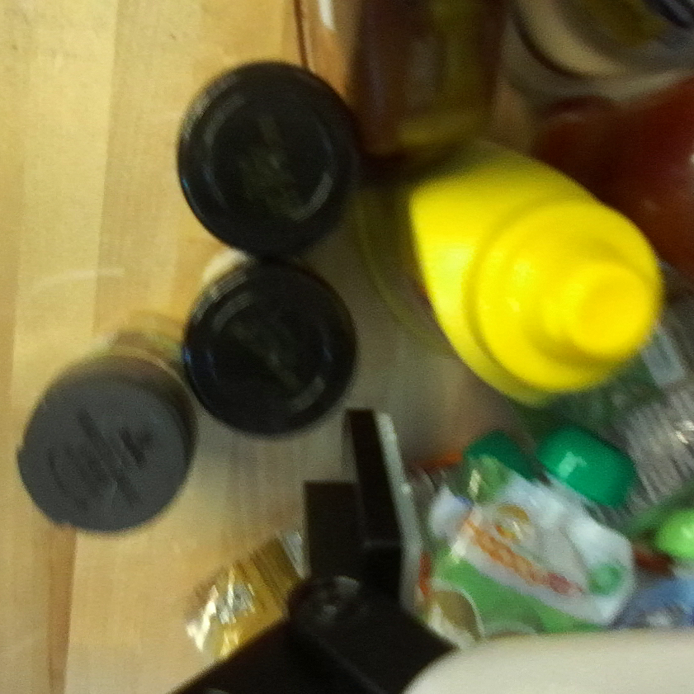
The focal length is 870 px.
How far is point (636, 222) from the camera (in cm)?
22.1
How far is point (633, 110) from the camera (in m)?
0.228
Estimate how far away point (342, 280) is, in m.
0.319
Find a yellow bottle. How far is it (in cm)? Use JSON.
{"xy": [531, 273], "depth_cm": 18.2}
